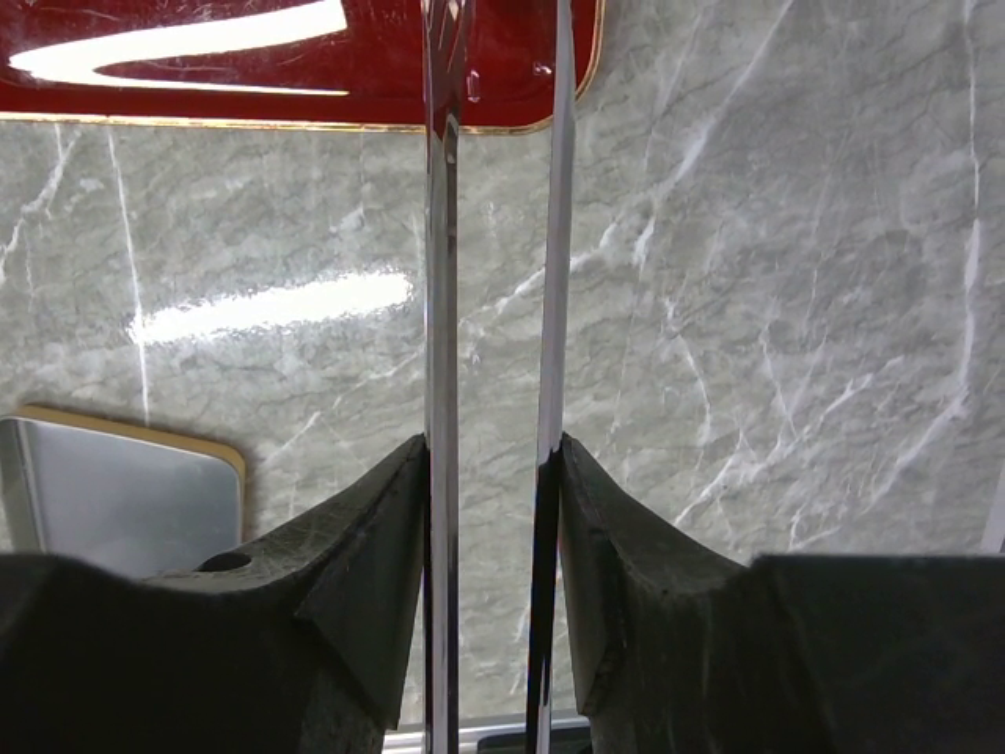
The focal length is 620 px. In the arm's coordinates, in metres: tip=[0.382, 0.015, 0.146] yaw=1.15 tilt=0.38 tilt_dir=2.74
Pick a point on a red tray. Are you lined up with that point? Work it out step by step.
Red tray: pixel (274, 63)
Where the gripper would land: (507, 267)
Offset right in the picture: about -0.084 m
Offset up in the picture: about 0.081 m
Picture right, in the arm's axes = (cos(yaw), sin(yaw)) = (cos(1.15), sin(1.15)) = (0.408, 0.913)
Picture up, in the arm's axes = (-sin(yaw), cos(yaw)) = (-0.913, 0.408)
Move = offset right * picture right + offset up * picture up = -0.084 * (0.408, 0.913) + 0.081 * (-0.913, 0.408) = (-0.108, -0.044) m
New position = tip + move = (0.382, 0.015) + (-0.108, -0.044) = (0.274, -0.029) m
Distance to move = sqrt((-0.108)^2 + (-0.044)^2) = 0.117 m
Lined up (within 0.02 m)? 0.117 >= 0.02, so no
